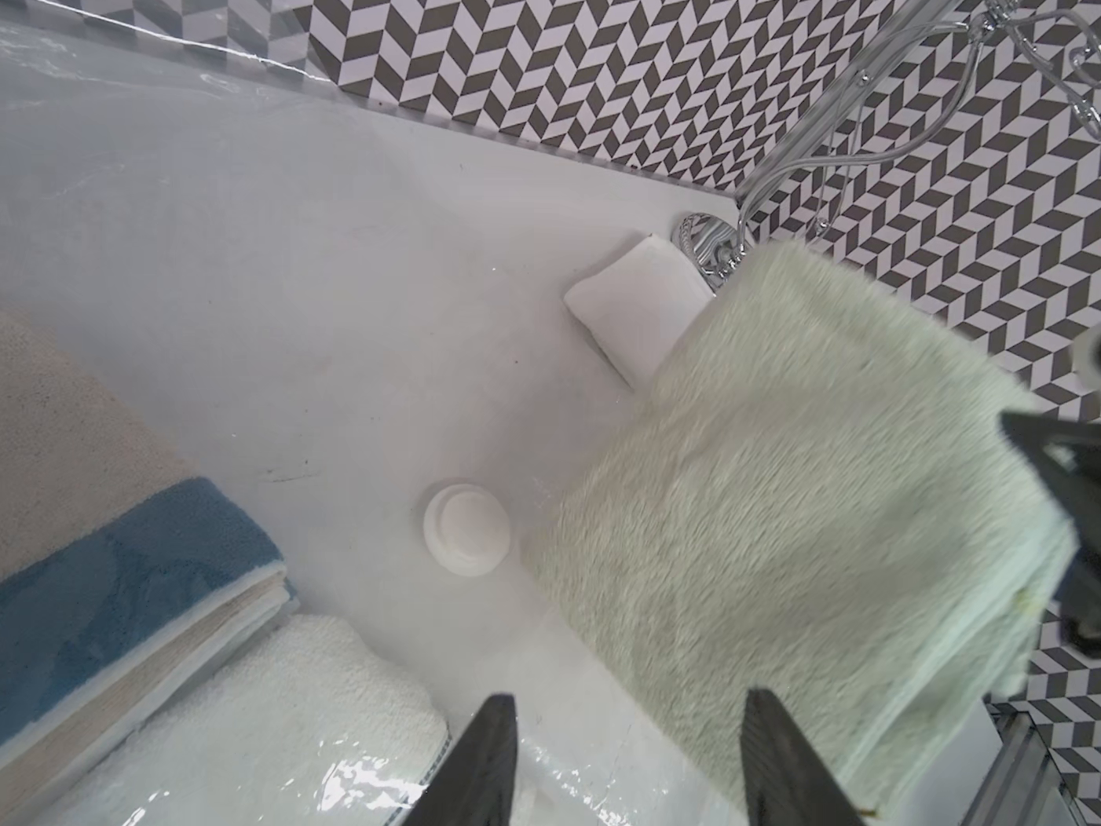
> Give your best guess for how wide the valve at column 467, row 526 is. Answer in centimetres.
I'd put it at 5.9 centimetres.
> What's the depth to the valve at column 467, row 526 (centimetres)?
Its depth is about 33.9 centimetres.
